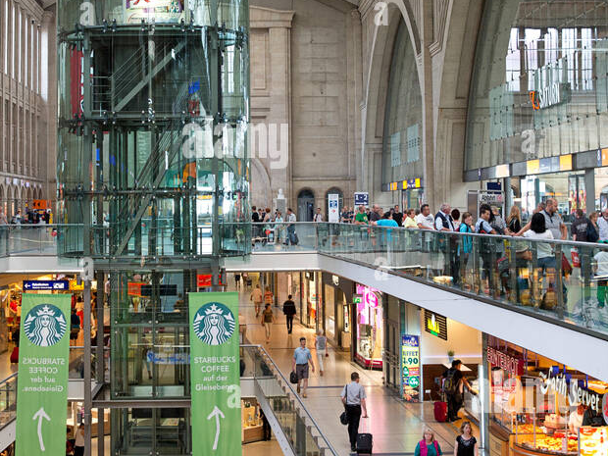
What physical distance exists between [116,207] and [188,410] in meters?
5.22

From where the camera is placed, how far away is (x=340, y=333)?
31403 millimetres

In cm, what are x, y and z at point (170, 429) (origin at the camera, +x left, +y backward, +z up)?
(321, -2082, -478)

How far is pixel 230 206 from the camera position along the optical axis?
72.9 feet

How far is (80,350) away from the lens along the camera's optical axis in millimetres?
26582

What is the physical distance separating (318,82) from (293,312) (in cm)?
2593

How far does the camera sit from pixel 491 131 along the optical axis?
3309cm

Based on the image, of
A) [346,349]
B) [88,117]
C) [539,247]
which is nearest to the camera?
[539,247]

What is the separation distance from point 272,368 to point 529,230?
1155 centimetres

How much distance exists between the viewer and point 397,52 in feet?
159

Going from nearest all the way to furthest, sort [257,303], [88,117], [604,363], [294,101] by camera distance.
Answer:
[604,363]
[88,117]
[257,303]
[294,101]

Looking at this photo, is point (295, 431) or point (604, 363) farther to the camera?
point (295, 431)

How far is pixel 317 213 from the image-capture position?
55.2m

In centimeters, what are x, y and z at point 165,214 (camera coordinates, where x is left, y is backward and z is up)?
(342, -2127, 34)

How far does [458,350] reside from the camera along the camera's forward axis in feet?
67.4

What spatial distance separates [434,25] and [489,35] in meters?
4.05

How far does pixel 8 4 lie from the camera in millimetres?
46828

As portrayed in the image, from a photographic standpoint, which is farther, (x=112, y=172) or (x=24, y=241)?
(x=24, y=241)

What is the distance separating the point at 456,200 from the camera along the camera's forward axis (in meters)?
36.4

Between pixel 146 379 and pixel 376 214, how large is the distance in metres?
13.3

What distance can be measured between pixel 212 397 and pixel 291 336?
60.2 ft

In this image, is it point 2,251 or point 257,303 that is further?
point 257,303

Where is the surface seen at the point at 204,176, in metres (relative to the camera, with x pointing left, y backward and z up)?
(2.49, -21.54, 1.29)
